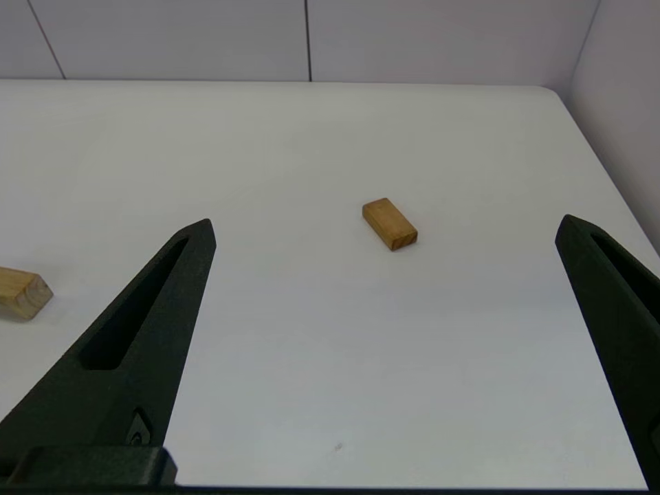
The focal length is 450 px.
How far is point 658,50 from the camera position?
1.459ft

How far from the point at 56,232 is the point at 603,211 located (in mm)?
569

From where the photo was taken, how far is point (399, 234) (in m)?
0.42

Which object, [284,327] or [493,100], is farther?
[493,100]

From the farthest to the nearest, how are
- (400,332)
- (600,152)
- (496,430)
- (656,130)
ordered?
(600,152) > (656,130) > (400,332) > (496,430)

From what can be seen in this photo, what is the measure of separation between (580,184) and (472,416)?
0.33 m

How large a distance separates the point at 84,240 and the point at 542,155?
0.53 metres

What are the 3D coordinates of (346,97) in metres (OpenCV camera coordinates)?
(0.026, -0.223, 0.663)

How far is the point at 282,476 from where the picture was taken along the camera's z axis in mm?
280

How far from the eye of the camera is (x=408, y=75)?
65.4cm

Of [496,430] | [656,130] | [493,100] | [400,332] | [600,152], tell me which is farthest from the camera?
[493,100]

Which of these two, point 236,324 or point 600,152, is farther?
point 600,152

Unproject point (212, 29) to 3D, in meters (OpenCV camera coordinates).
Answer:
(-0.164, -0.305, 0.625)

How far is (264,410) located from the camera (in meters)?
0.31

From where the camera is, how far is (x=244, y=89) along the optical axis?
690mm

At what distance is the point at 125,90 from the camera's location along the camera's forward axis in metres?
0.70

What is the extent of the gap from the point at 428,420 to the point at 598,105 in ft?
1.59

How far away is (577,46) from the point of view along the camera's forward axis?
1.982ft

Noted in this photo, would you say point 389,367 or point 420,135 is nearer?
point 389,367

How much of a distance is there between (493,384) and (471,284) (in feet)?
0.32

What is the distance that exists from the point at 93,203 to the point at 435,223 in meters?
0.37

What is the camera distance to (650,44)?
1.501 ft

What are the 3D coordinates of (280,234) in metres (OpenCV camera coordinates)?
(-0.050, -0.013, 0.448)
